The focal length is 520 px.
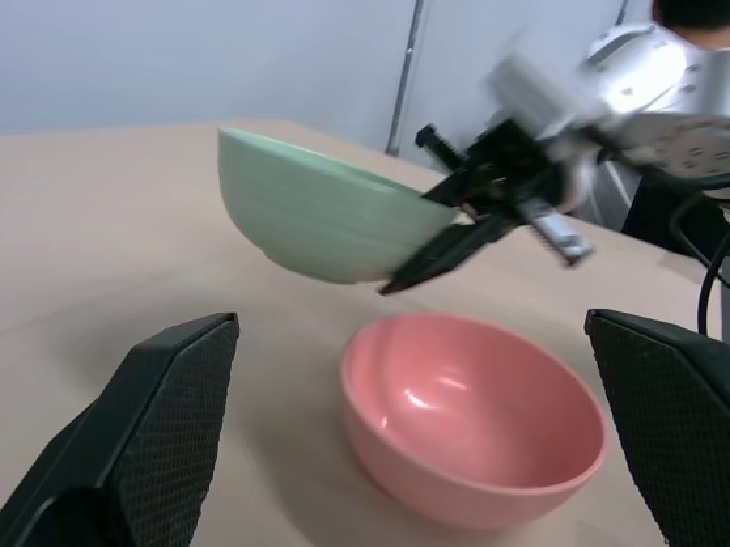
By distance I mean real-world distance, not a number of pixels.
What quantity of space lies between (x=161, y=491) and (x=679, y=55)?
0.984 ft

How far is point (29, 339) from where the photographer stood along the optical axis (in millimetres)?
312

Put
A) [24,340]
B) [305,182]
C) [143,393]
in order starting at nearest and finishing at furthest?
[143,393] → [305,182] → [24,340]

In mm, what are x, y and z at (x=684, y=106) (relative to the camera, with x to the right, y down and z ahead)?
(157, -82, 250)

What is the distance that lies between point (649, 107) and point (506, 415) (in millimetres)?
180

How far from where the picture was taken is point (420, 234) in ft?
0.827

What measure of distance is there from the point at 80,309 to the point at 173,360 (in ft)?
1.050

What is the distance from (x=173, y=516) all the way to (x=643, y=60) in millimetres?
284

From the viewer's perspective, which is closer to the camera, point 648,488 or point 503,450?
point 648,488

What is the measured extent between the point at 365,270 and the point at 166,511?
7.48 inches

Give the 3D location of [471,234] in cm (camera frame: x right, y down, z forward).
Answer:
(5.3, -1.9, 25.9)

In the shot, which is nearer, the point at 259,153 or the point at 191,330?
the point at 191,330

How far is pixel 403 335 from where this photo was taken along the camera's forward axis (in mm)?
309

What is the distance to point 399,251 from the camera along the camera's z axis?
0.823 feet

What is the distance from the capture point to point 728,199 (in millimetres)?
289

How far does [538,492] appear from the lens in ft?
0.650

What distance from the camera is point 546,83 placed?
23.1cm

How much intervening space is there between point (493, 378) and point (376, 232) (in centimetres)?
13.3

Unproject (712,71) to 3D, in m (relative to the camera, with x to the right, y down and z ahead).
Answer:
(0.172, -0.100, 0.253)

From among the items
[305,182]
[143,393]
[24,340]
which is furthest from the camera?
[24,340]

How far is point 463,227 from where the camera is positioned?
0.263 m

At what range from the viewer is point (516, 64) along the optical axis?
0.232 m
